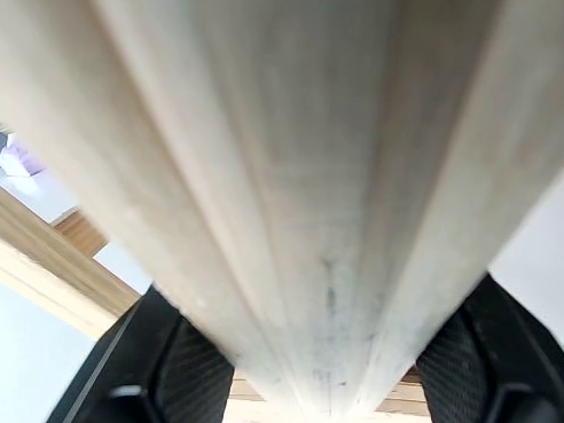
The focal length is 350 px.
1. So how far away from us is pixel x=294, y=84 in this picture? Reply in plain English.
Roughly 35 millimetres from the viewpoint.
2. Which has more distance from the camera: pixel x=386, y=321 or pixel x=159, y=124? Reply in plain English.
Pixel x=386, y=321 is the farther one.
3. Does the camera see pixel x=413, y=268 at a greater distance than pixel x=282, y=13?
Yes.
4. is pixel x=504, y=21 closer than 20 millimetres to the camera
No.
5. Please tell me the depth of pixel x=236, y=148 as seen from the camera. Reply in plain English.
It's 40 millimetres away.
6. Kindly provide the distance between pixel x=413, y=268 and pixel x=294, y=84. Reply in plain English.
Just about 34 millimetres.
